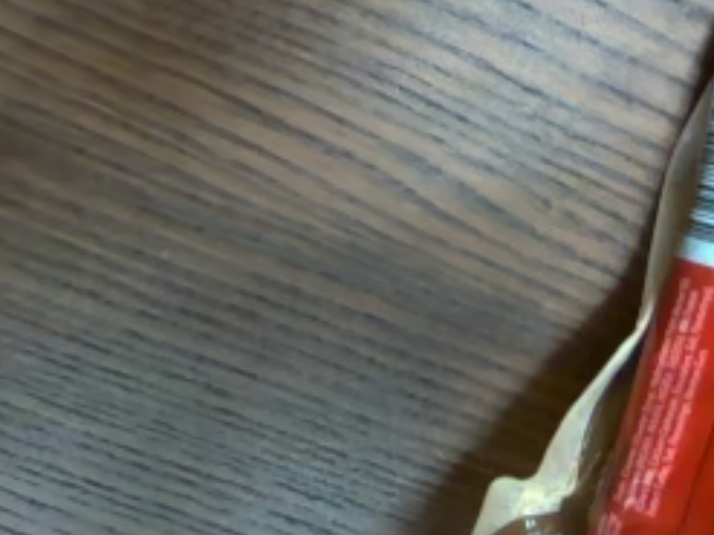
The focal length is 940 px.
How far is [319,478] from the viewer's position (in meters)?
0.177

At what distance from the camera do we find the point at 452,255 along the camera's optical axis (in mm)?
166

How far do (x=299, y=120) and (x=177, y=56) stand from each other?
22mm

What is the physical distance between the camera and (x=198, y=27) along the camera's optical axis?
15.3 centimetres

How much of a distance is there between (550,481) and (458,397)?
2.2 centimetres

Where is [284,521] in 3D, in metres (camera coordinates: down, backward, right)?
(0.048, -0.179, -0.014)

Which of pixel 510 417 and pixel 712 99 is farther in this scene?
pixel 510 417

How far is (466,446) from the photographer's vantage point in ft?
0.579

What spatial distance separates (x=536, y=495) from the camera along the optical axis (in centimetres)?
17.1

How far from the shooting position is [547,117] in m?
0.160

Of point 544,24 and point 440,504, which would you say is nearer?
point 544,24

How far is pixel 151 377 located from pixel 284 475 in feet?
0.101

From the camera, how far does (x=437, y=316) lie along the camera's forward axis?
0.169m

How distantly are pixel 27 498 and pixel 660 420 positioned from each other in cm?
11.4

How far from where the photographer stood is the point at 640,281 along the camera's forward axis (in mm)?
170

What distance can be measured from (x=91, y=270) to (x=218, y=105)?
0.119ft

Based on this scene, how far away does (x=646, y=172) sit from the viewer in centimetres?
16.4

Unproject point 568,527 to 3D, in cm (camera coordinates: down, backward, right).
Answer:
(4.7, -17.2, 3.8)

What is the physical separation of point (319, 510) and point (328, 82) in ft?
0.262

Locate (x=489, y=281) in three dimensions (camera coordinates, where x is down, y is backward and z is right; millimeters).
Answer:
(3, -168, 24)

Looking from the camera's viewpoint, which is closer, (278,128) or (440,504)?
(278,128)
